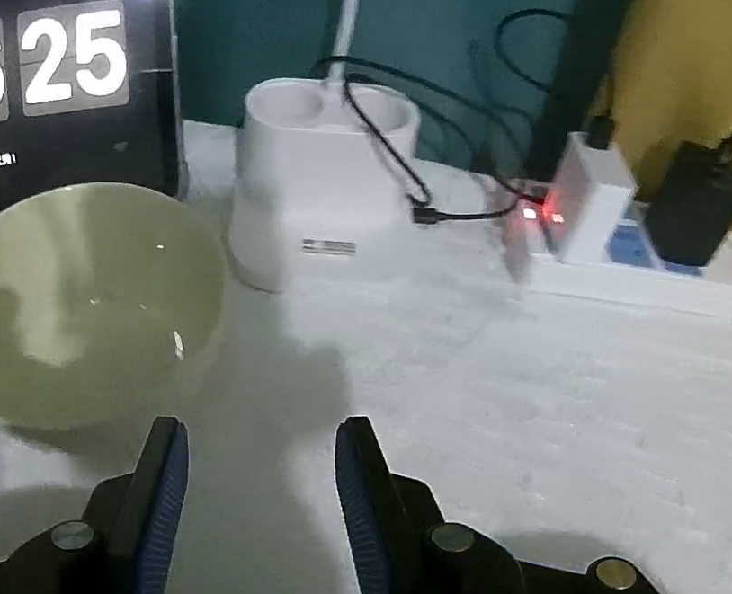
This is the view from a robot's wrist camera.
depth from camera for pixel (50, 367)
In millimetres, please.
Approx. 227 mm.
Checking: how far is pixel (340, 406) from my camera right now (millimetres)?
Approx. 247 mm.
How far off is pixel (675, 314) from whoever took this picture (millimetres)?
Approx. 317 mm.
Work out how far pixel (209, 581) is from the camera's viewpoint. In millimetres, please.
Approx. 188 mm.
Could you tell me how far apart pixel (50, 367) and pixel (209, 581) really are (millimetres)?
Approx. 124 mm.
